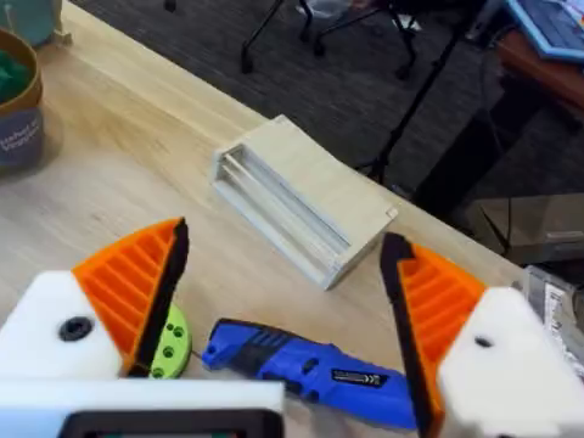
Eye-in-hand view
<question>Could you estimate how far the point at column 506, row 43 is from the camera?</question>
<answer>About 119.2 cm.</answer>
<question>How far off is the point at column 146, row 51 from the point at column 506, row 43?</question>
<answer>About 98.7 cm.</answer>
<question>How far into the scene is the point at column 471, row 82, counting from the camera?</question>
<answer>About 260.9 cm.</answer>
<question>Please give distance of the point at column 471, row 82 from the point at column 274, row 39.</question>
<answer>About 117.5 cm.</answer>
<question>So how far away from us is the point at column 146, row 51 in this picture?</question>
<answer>About 62.1 cm.</answer>
